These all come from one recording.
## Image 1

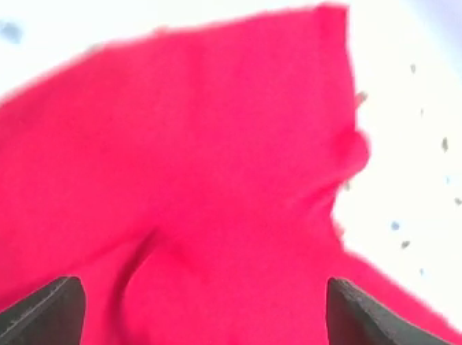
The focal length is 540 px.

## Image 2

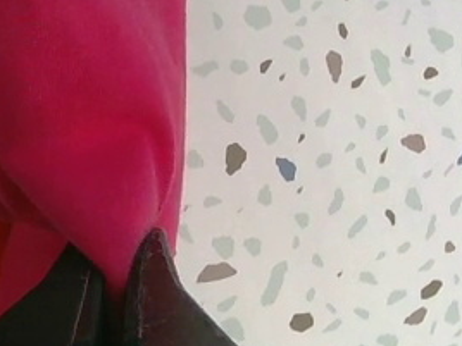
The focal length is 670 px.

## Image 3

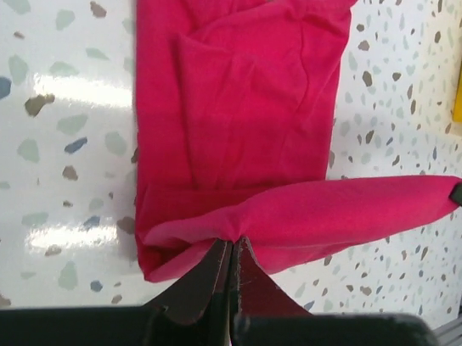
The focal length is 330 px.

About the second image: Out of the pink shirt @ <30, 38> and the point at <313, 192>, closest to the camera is the pink shirt @ <30, 38>.
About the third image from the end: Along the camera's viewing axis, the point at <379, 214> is forty-five centimetres out.
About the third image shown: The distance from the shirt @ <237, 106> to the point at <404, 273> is forty-one centimetres.
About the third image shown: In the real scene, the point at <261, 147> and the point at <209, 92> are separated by seven centimetres, point to point.
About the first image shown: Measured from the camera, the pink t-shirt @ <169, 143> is thirty-five centimetres away.
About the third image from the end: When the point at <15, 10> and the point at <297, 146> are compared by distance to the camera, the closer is the point at <15, 10>.
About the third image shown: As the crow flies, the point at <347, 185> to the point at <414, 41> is thirty-five centimetres.
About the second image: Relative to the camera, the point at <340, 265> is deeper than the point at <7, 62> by thirty-six centimetres.
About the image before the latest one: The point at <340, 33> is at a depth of forty-three centimetres.
